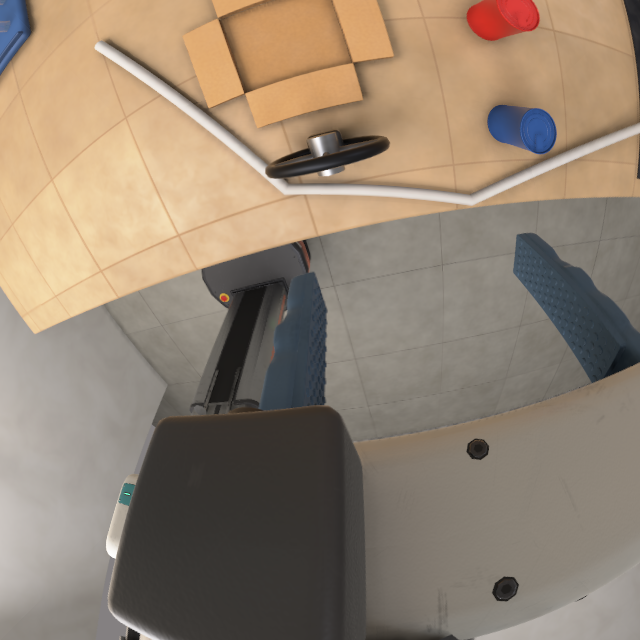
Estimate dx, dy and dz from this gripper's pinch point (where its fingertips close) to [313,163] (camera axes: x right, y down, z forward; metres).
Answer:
(-0.008, -0.142, 0.128)

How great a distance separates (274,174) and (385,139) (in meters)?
0.133

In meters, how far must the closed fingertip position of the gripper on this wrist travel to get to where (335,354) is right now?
1.796

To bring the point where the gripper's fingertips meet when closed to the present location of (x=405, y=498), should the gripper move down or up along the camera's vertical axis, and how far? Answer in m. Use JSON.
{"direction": "down", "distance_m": 0.044}

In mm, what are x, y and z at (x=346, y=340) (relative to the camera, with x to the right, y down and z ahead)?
(166, 129, 1828)

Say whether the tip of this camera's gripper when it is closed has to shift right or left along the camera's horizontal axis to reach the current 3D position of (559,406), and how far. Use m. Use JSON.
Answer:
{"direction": "right", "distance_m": 0.047}

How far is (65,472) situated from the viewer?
3.523 ft

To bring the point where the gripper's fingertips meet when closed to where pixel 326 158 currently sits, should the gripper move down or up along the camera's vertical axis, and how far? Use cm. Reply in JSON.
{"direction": "up", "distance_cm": 14.6}

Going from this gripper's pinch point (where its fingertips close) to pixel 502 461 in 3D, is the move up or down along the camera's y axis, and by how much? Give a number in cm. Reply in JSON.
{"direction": "down", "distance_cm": 3.9}

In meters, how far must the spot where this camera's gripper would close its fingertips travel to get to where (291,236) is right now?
0.385

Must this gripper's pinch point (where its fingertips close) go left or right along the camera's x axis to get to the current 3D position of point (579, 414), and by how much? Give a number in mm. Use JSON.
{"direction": "right", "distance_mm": 50}

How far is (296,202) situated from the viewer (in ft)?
1.488

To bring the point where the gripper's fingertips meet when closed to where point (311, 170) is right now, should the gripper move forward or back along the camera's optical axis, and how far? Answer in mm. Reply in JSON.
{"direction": "forward", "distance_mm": 133}

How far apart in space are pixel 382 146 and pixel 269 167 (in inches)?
5.18

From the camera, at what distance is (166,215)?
1.522 ft

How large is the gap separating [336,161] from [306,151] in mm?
143

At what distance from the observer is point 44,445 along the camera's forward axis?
1.000m

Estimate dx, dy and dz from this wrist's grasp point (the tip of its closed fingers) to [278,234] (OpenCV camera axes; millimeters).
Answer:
(-73, -135, 356)

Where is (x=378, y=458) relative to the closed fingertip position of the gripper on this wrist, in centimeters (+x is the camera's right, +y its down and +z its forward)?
(1.0, 3.9, -8.8)

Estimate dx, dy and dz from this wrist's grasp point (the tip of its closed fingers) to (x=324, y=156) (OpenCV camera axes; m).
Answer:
(0.003, -0.150, 0.126)
